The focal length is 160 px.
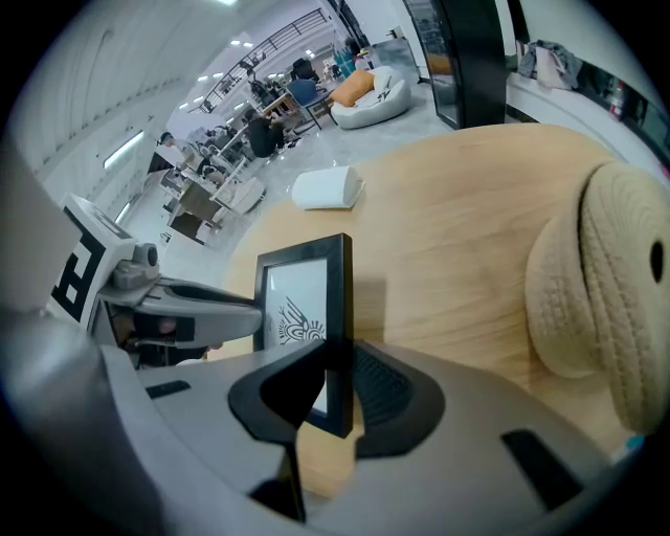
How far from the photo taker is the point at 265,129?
182.0 centimetres

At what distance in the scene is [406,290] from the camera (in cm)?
14.0

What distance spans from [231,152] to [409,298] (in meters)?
4.79

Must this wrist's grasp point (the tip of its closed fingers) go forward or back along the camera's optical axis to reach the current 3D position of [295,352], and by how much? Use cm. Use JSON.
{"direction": "back", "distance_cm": 2.6}

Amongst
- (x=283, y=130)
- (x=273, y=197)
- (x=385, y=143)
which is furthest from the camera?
(x=283, y=130)

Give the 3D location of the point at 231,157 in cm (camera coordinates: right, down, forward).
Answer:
(-266.1, -265.7, 304.6)

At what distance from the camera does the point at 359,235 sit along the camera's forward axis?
0.634 feet

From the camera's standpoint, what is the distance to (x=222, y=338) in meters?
0.10

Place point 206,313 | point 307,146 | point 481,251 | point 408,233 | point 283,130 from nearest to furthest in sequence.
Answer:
point 206,313 → point 481,251 → point 408,233 → point 307,146 → point 283,130

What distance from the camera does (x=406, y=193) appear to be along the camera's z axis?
0.601 ft

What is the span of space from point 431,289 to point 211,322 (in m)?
0.18

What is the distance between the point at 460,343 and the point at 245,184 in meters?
2.12

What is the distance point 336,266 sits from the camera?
0.386ft

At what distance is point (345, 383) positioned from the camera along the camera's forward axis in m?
0.10

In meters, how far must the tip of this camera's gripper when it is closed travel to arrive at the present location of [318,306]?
0.03

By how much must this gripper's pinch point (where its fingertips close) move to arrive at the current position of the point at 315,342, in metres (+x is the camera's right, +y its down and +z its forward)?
(-0.008, -0.001, -0.011)

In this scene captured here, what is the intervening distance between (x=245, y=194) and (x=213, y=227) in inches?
61.79

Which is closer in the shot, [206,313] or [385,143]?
[206,313]

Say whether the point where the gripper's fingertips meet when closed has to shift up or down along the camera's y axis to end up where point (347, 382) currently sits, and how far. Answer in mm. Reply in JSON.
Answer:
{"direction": "down", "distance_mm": 35}

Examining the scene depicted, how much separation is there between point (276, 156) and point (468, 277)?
2.97 meters

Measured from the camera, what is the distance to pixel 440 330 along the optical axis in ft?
0.37

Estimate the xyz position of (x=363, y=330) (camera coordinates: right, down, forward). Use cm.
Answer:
(2.4, 6.4, 14.4)

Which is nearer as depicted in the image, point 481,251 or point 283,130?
point 481,251

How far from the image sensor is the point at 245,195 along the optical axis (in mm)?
1460

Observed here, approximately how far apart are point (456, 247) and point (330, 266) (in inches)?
4.81

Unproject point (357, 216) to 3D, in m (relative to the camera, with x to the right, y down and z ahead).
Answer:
(0.026, -0.065, 0.207)
